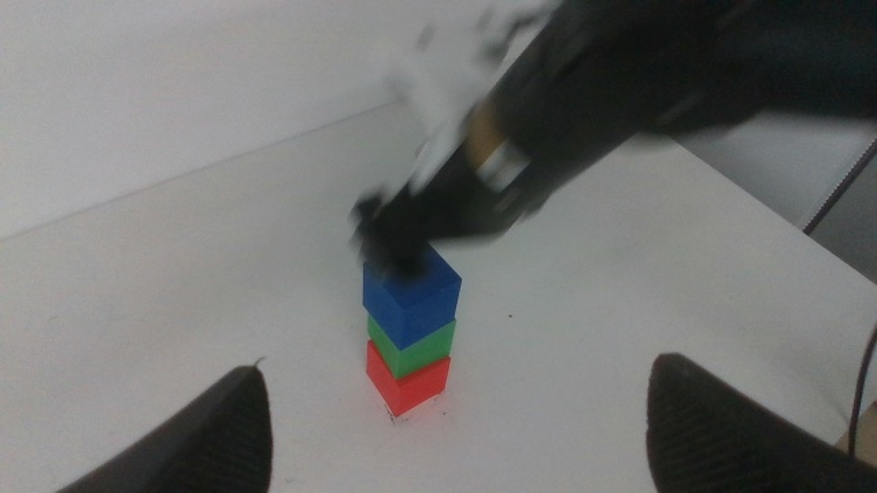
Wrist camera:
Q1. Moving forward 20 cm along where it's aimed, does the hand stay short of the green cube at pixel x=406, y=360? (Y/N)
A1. Y.

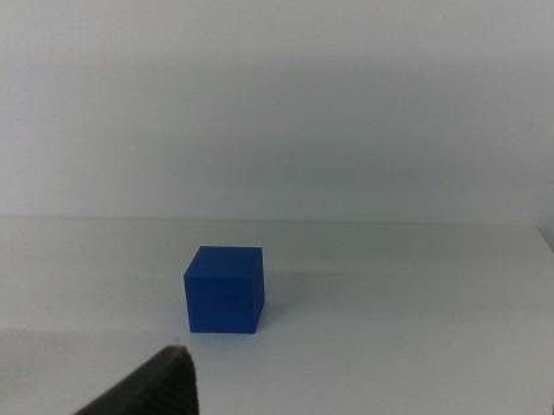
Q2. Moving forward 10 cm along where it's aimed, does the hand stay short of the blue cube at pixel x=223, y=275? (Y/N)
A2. Y.

